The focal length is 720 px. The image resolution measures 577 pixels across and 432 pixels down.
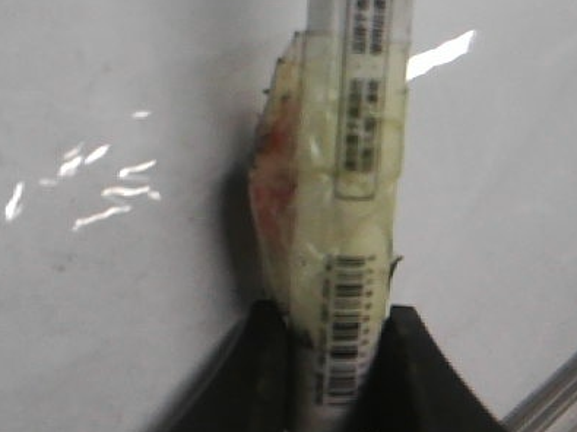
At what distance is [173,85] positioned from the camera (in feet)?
0.405

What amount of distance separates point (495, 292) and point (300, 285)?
0.264 feet

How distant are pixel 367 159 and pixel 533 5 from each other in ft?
0.320

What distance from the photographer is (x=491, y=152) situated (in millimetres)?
164

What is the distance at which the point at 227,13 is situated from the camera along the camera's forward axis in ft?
0.417

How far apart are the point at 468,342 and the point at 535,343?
0.023 metres

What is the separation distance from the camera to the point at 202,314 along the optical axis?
0.423 feet

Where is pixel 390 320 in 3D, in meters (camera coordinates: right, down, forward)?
(0.015, 0.015, 0.107)

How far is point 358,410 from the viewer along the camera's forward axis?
108 mm

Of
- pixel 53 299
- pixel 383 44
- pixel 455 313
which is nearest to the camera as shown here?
pixel 383 44

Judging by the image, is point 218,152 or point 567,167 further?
point 567,167

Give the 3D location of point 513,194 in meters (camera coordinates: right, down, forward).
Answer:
(0.053, -0.005, 0.169)

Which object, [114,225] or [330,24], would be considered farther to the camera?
[114,225]

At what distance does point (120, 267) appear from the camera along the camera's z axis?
12.1cm

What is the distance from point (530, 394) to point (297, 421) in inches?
3.56

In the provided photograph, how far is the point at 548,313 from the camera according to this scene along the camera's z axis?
17.8 cm

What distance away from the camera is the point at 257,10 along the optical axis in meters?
0.130

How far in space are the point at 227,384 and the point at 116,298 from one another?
0.038 meters

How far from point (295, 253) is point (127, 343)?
3.7 cm

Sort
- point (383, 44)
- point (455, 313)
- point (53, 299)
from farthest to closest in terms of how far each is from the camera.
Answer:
point (455, 313)
point (53, 299)
point (383, 44)

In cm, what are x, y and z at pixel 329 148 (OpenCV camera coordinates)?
(0.5, -0.9, 9.5)

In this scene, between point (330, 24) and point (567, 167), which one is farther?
point (567, 167)

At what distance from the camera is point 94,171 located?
118 mm
